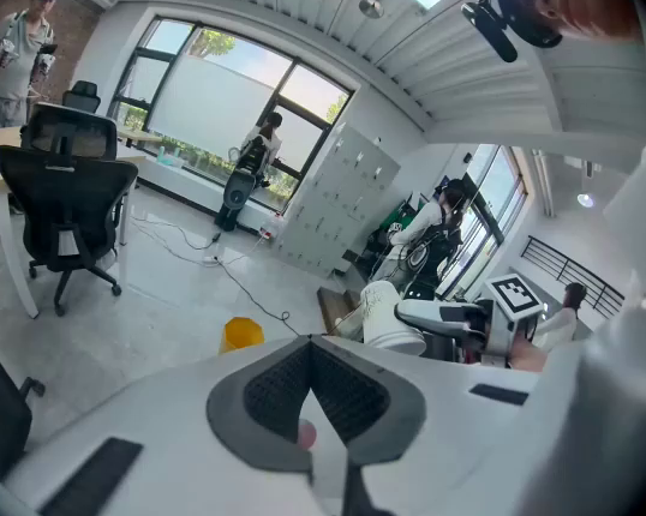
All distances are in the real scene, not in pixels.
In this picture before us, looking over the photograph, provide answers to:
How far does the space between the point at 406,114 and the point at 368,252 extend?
7.855ft

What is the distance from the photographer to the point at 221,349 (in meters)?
0.854

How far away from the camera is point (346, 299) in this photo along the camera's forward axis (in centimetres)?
227.9

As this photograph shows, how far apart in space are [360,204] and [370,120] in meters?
1.329

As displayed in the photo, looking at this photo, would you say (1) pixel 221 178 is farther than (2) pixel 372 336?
Yes

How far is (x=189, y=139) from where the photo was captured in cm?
200.6

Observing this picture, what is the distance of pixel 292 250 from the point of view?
7.994ft

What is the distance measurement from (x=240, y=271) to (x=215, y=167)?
1859mm

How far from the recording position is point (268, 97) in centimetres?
200.9

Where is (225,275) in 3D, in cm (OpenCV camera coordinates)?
(-93.0, 17.5, 157.8)

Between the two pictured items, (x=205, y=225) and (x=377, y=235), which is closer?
(x=205, y=225)

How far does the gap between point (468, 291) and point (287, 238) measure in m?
6.627

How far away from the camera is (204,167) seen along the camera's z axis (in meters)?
2.290

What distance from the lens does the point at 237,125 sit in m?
2.106

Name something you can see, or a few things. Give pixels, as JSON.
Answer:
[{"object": "chair", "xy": [66, 190]}]

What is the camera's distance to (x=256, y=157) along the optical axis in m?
1.863

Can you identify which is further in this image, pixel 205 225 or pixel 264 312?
pixel 205 225

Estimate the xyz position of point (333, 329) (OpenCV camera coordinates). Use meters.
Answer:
(0.104, 0.690, 1.693)
